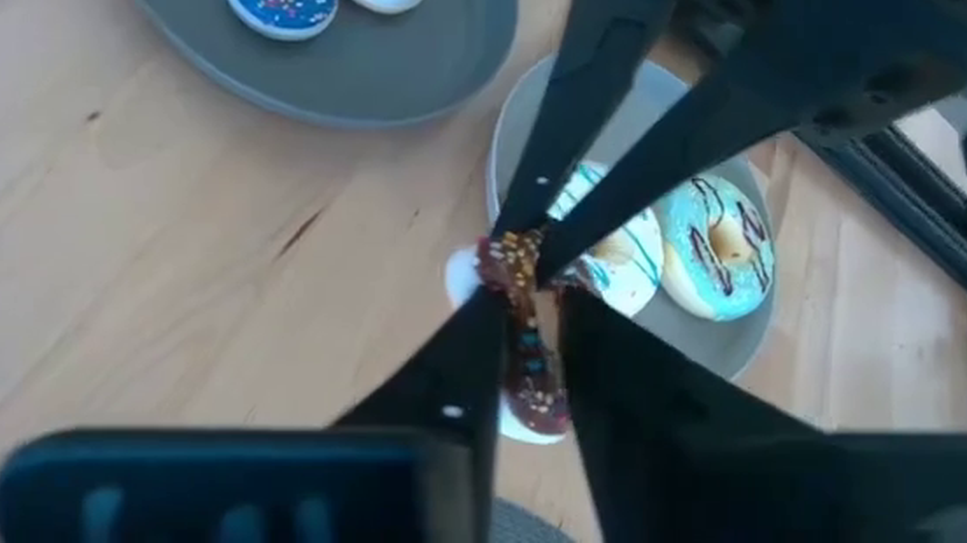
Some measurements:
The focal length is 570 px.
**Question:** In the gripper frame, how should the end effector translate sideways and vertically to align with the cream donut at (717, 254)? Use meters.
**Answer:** You'd move 0.122 meters right and 0.063 meters down.

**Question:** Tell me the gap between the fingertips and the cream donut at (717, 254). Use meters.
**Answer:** About 0.226 meters from the cream donut at (717, 254).

